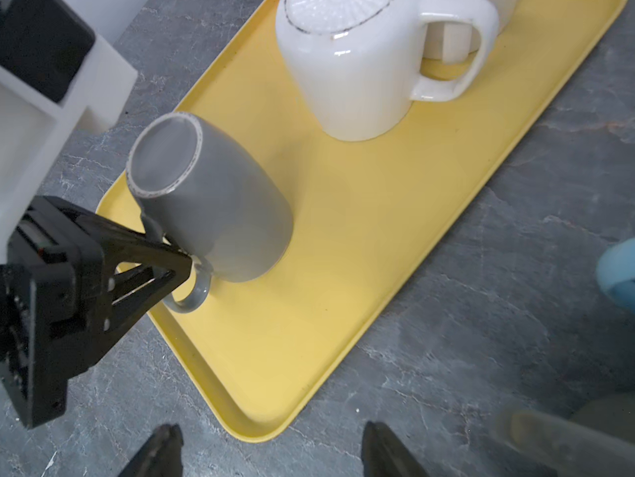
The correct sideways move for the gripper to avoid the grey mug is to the right.
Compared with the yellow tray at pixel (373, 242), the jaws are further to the left in the image.
